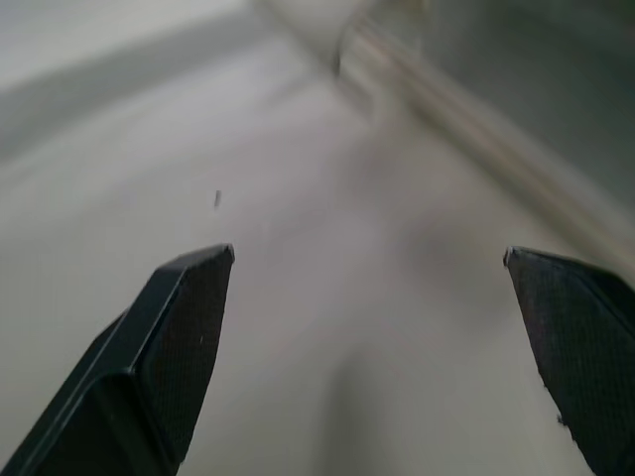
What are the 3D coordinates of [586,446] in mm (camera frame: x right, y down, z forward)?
(49, 37, 68)

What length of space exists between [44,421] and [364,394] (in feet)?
0.37

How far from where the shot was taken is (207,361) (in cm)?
8.0

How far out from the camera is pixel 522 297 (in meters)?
0.09

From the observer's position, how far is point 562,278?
78 millimetres

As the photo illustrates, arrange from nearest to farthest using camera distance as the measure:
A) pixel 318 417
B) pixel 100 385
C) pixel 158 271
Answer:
pixel 100 385, pixel 158 271, pixel 318 417

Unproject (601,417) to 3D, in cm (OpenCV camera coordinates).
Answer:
(4.9, 3.1, 6.6)

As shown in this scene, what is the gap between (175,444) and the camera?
0.213ft

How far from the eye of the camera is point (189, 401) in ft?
0.23

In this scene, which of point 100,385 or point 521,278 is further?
point 521,278

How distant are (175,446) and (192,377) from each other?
0.01 meters

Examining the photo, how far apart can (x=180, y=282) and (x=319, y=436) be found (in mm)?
89

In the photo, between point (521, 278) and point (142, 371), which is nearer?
point (142, 371)

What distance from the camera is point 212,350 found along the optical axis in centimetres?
8.3

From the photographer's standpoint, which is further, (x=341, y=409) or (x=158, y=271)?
(x=341, y=409)

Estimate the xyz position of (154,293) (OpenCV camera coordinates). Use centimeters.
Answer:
(-2.8, 1.0, 7.0)

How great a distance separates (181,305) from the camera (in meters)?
0.07

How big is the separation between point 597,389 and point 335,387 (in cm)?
9.3

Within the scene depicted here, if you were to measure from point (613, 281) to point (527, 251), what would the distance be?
0.02 metres

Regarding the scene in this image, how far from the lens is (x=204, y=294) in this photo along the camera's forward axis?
0.264 feet

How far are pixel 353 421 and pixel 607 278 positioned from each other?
97 millimetres

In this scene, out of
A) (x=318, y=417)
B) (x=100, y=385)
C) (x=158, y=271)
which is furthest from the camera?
(x=318, y=417)

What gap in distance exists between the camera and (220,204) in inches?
8.24
